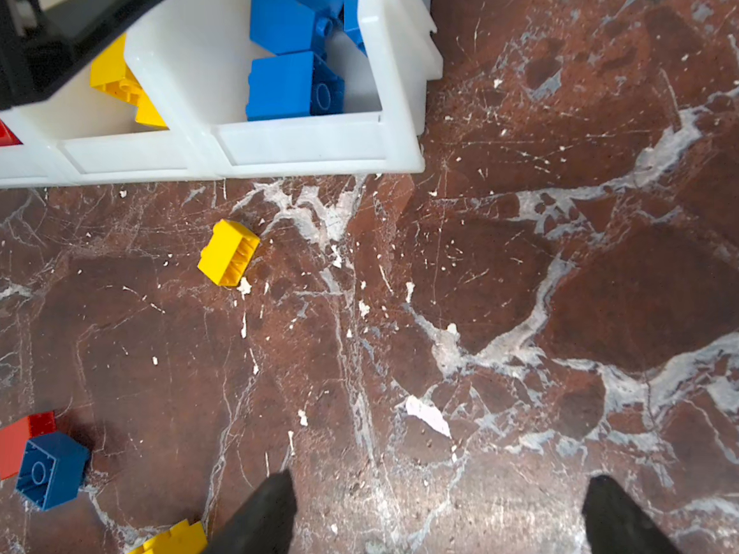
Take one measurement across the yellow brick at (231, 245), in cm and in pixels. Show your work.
True size ~ 3.6 cm
Opposite edges: (213, 282), (242, 225)
Size in the image = sqrt((242 - 213)**2 + (282 - 225)**2) = 64 px
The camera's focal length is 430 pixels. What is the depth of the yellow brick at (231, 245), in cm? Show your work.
Distance = focal length * true size / size in the image = 430 * 3.6 / 64 = 24.2 cm
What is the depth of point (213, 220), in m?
0.275
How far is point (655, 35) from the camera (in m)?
0.197
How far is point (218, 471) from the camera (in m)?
0.256
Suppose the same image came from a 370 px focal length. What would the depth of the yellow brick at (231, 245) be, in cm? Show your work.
Distance = focal length * true size / size in the image = 370 * 3.6 / 64 = 20.8 cm
